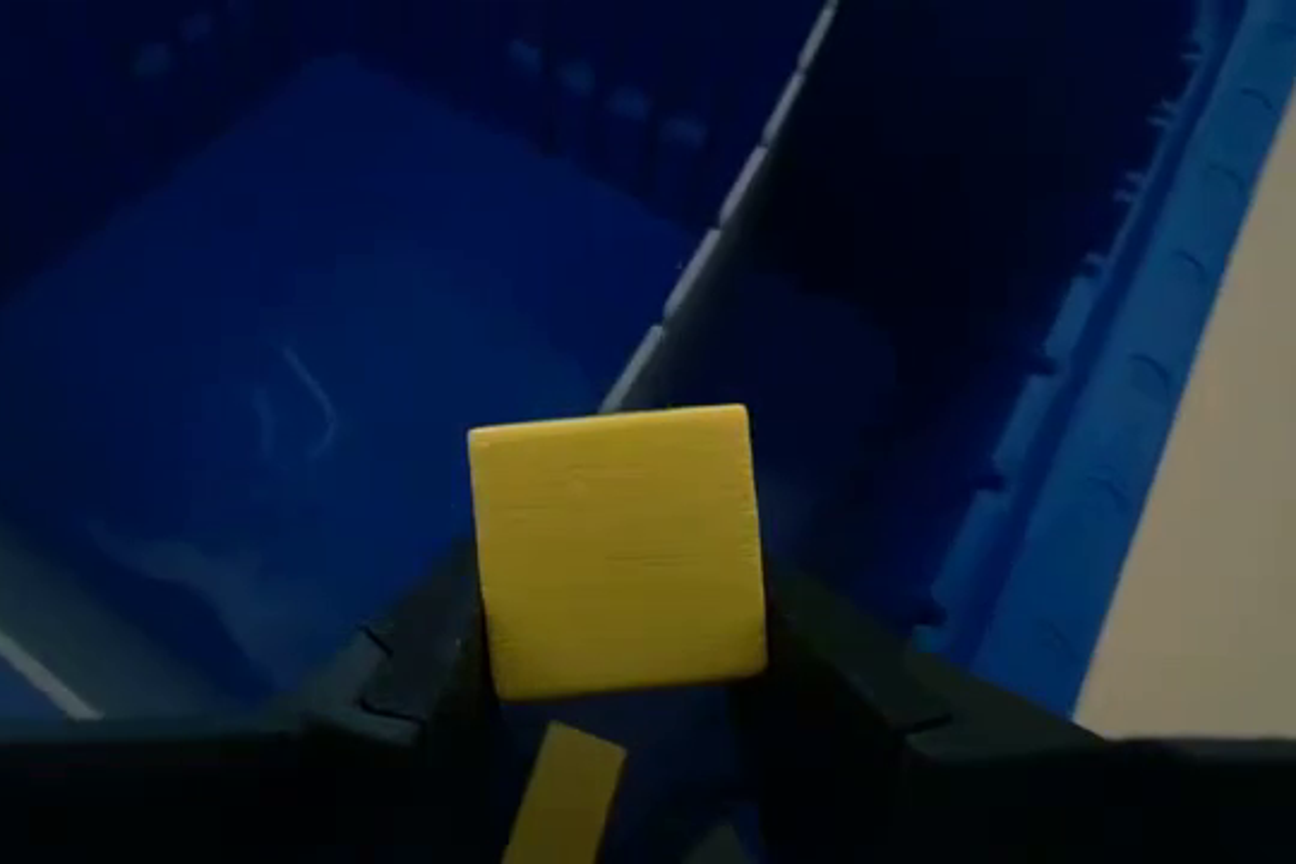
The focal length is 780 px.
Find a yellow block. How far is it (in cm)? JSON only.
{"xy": [618, 550], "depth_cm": 8.6}
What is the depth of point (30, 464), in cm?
34.4
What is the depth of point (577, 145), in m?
0.431
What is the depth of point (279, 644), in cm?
31.6
